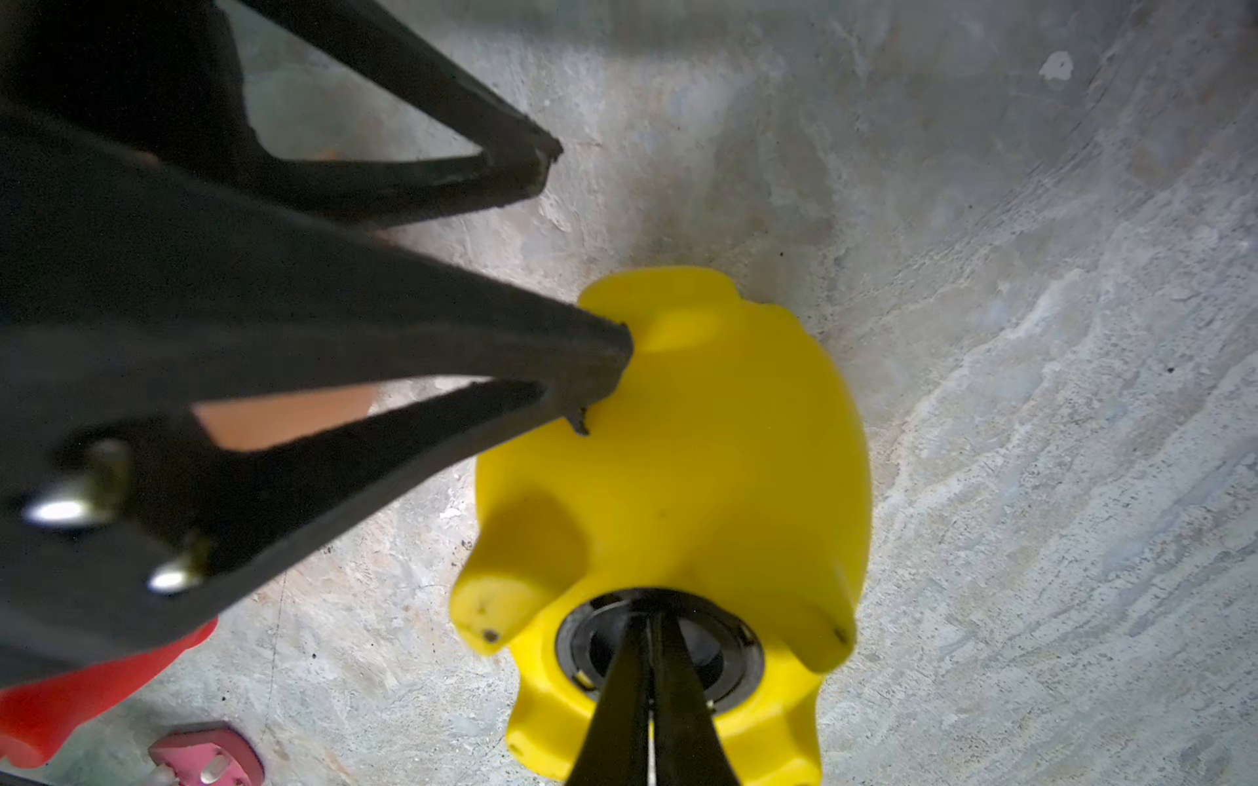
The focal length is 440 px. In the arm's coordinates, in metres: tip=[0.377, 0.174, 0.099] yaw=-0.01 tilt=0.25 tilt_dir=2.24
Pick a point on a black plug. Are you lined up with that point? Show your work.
Black plug: at (732, 648)
Going straight down, the gripper lands at: (680, 450)
Offset right in the picture ≈ 0.019 m
Offset up in the picture ≈ 0.002 m
Picture right, in the arm's axes = (cos(yaw), sin(yaw)) = (cos(-0.01), sin(-0.01)) = (1.000, -0.010)
Picture up, in the arm's axes = (-sin(yaw), cos(yaw)) = (0.010, 1.000)
Move = offset right × picture right + offset up × picture up = 0.019 × (1.000, -0.010) + 0.002 × (0.010, 1.000) = (0.019, 0.002) m
Target = tip + move = (0.377, 0.174) + (0.019, 0.002) = (0.396, 0.176) m
Length of the move = √(0.019² + 0.002²) = 0.019 m
Lined up (within 0.02 m)? 0.019 < 0.02, so yes
